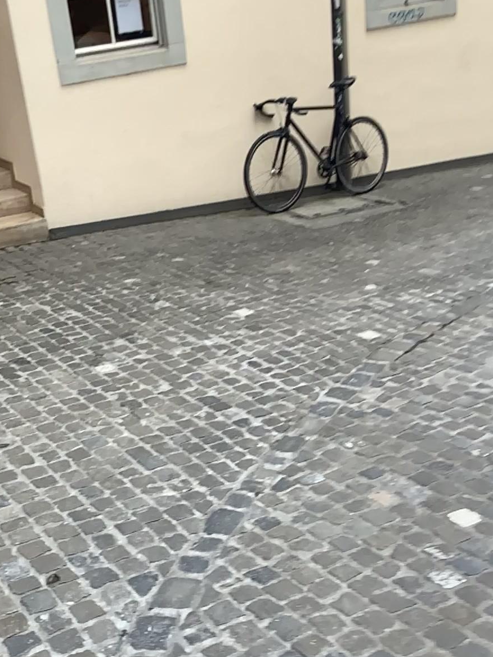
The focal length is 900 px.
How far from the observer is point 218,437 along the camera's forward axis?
12.0ft

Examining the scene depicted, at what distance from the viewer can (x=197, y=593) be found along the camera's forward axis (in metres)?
2.63

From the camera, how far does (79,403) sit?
158 inches

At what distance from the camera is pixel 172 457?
3486mm

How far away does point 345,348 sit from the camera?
4.59 meters

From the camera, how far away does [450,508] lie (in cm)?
302

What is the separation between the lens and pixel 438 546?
2797mm

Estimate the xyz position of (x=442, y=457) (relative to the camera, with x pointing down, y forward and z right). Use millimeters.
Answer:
(487, 3393, 733)

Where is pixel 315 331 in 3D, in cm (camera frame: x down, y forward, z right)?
(2, 484, 37)

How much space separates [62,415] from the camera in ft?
12.8

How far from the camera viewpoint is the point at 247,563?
9.09 ft
